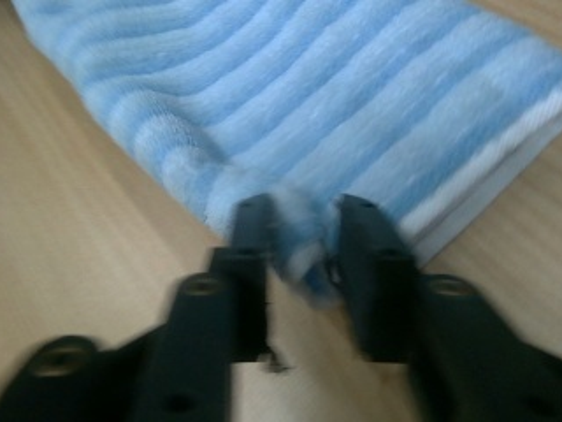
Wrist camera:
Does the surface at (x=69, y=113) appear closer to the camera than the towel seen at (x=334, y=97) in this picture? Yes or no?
no

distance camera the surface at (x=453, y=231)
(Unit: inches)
5 inches

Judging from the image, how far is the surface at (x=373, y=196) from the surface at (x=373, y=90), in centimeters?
5 centimeters

